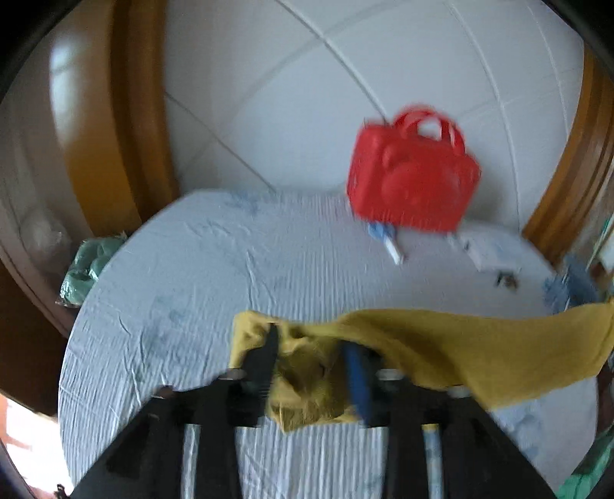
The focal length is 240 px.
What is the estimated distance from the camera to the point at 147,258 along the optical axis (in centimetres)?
41.5

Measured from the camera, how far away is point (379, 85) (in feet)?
1.598

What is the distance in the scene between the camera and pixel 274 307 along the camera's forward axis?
1.243 ft

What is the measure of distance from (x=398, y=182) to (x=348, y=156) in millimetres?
275

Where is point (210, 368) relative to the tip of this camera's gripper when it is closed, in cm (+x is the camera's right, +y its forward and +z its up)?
(-14.2, 16.4, -11.2)

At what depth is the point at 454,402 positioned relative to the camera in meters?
0.060

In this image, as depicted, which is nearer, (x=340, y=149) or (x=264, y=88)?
(x=264, y=88)

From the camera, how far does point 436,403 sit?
6.2 cm

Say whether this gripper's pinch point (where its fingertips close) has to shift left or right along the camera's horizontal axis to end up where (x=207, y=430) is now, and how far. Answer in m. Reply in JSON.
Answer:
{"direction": "left", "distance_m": 0.029}

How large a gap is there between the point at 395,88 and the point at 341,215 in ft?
1.345

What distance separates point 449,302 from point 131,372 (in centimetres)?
59.2

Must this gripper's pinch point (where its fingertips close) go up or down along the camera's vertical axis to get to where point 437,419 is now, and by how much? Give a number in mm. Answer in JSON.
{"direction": "down", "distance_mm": 18}

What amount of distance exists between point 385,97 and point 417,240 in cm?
41.4

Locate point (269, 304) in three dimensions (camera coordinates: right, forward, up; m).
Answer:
(-0.067, 0.381, -0.063)

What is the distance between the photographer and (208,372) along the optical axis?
0.289 m

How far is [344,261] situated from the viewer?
465 mm

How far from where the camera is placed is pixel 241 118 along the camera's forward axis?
1.830ft

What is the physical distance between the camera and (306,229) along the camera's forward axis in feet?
1.706

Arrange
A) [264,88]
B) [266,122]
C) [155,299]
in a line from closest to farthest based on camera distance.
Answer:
[155,299] < [264,88] < [266,122]

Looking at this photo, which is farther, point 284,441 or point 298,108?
point 298,108

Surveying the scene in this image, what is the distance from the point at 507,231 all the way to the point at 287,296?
0.868 metres

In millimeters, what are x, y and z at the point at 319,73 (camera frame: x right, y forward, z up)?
(26, 467, 508)

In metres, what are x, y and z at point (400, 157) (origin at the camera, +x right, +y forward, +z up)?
(0.179, 0.407, 0.213)

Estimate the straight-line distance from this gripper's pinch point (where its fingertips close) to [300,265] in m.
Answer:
0.318

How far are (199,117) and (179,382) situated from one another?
2.205ft

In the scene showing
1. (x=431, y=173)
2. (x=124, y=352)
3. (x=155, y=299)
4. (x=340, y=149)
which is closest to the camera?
(x=124, y=352)

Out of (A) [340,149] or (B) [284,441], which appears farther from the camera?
(A) [340,149]
